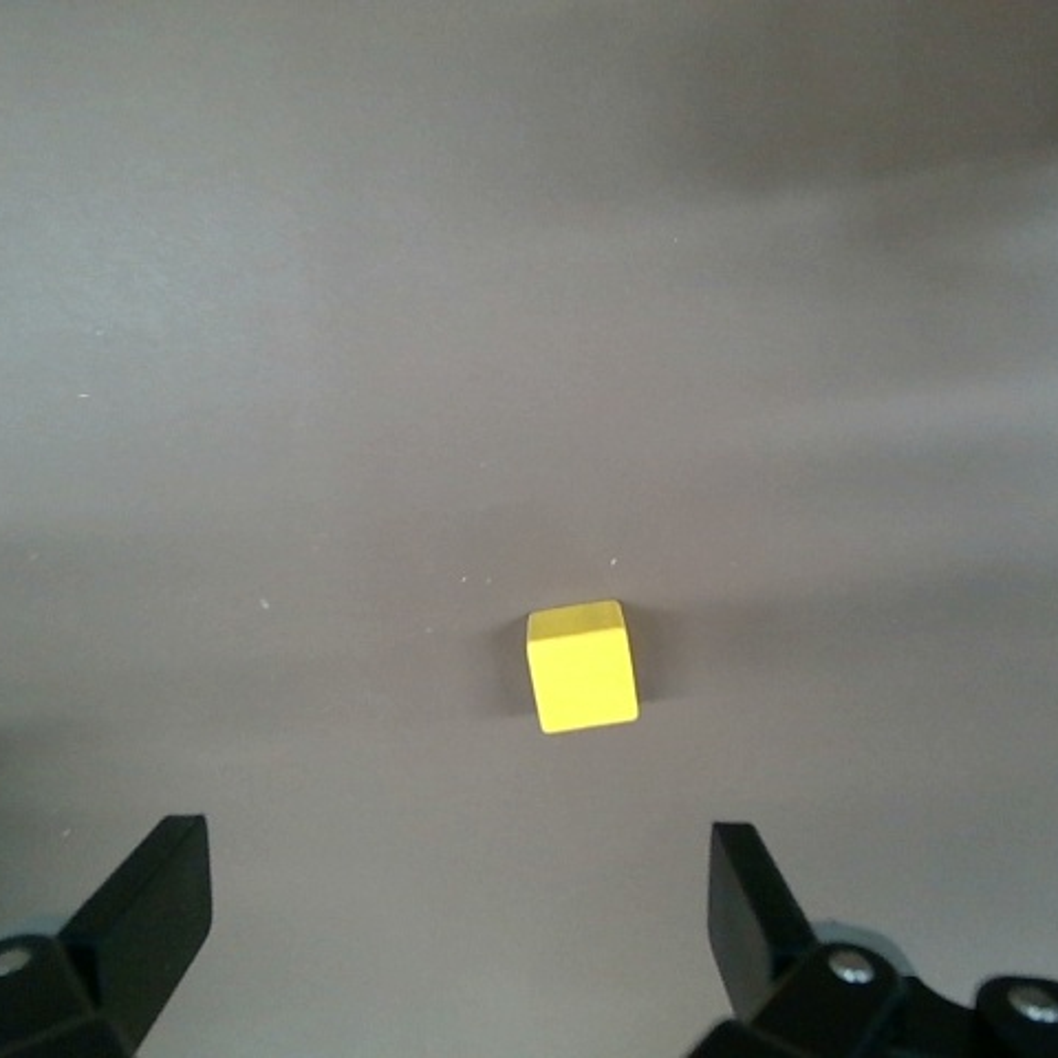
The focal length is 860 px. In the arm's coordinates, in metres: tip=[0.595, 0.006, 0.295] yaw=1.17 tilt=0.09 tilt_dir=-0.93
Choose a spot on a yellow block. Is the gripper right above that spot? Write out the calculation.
Yellow block: at (578, 644)
Where the gripper would land: (522, 539)
Gap right in the image: about 0.029 m
Gap up in the image: about -0.042 m
Image right, in the arm's axes = (cos(yaw), sin(yaw)) = (cos(1.17), sin(1.17)) = (0.390, 0.921)
Image up, in the arm's axes = (-sin(yaw), cos(yaw)) = (-0.921, 0.390)
Move = gap right * image right + gap up * image up = 0.029 * (0.390, 0.921) + (-0.042) * (-0.921, 0.390) = (0.050, 0.010) m
Goal = tip + move = (0.595, 0.006) + (0.050, 0.010) = (0.645, 0.016) m
Length of the move = sqrt(0.050^2 + 0.010^2) = 0.051 m
Lined up (within 0.02 m)? 0.051 >= 0.02, so no
